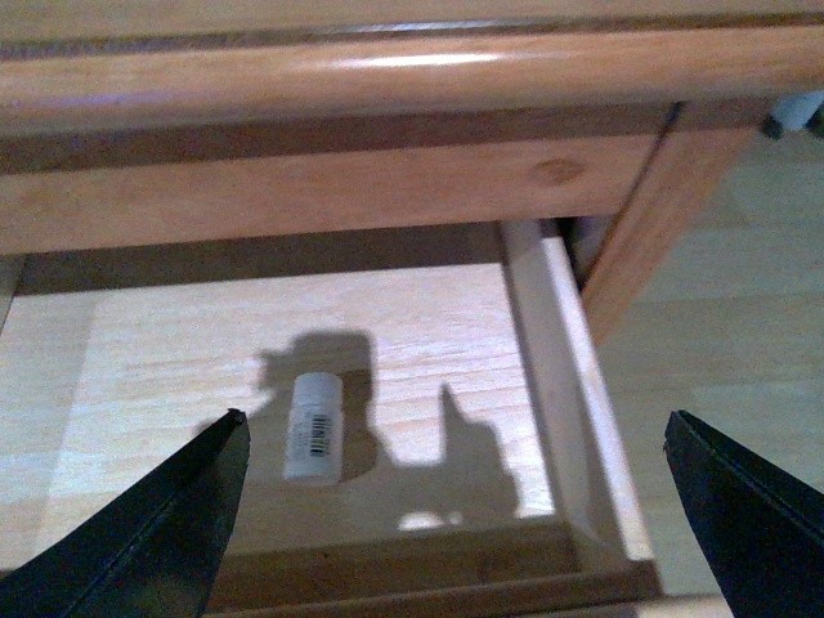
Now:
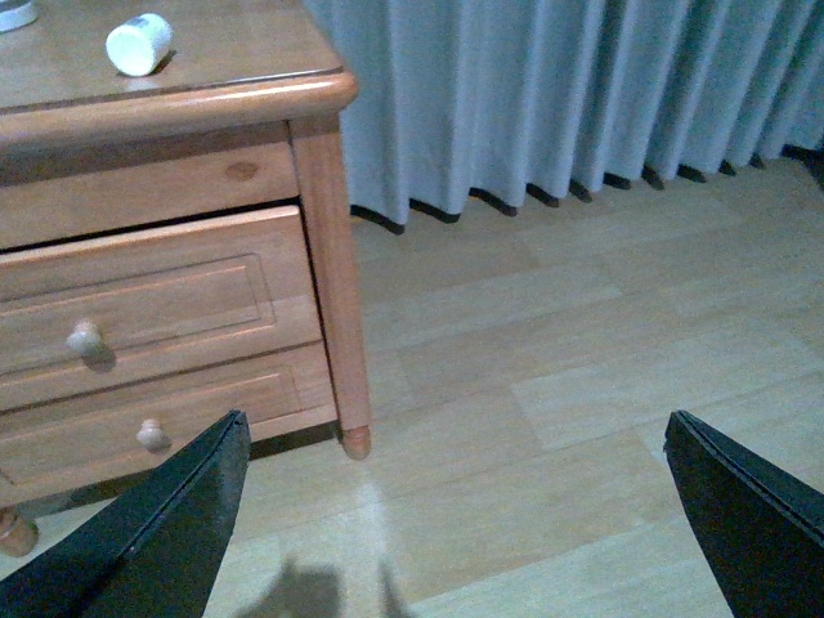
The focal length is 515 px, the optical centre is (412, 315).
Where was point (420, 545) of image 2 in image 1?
hidden
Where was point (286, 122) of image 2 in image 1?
[676, 106]
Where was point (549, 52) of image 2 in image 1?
out of view
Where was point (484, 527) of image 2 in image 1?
hidden
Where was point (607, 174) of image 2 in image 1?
out of view
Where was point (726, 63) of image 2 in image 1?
out of view
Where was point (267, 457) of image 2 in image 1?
hidden
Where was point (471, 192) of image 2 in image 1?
hidden
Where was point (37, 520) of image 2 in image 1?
hidden
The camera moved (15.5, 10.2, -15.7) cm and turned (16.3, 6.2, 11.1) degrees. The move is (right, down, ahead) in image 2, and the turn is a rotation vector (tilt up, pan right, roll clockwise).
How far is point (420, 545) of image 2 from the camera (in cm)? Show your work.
Match in image 1: hidden, so can't triangulate
Depth ≈ 61.8 cm
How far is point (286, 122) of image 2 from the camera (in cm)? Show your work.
Match in image 1: (676, 106)
Lens distortion: small
With the camera's turn undone = (676, 106) rotated by (-16.3, -6.2, -11.1) degrees = (566, 232)
Shift in x = 566 − 286 = 280 px
Pixels from centre = 566 − 412 = 154 px
Depth = (focal length × move right − pixels from centre × move ahead) / shift = (515 × 15.5 − 154 × (-15.7)) / 280 = (7982.5 − (-2417.8)) / 280 = 10400.3 / 280 = 37.1 cm
